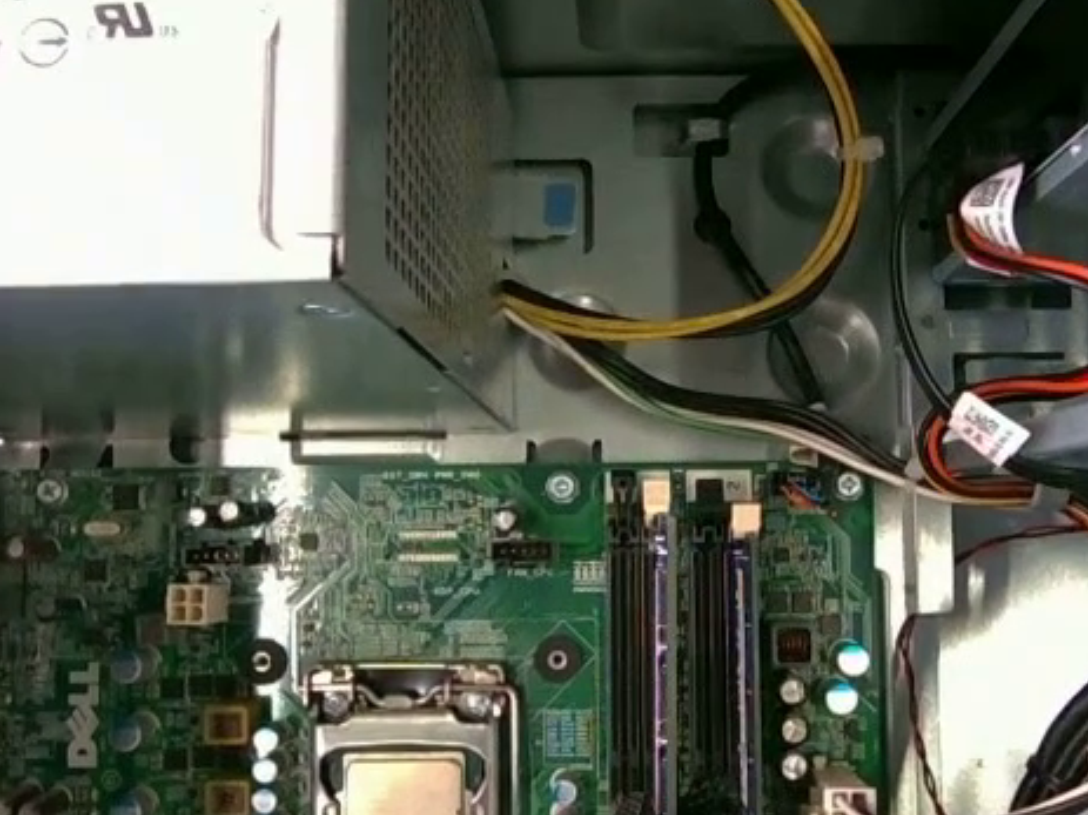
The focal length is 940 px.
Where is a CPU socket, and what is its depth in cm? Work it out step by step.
Position in the image: (417, 769)
Opposite edges: (313, 799), (513, 799)
Span in the image = 513 - 313 = 200 px
Physical span: about 4.9 cm
Distance = focal length * physical span / span in the image = 940 * 4.9 / 200 = 23.0 cm
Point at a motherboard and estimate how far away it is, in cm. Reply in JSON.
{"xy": [276, 710], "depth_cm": 23.5}
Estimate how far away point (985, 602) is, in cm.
24.7
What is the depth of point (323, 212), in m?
0.099
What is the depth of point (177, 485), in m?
0.238
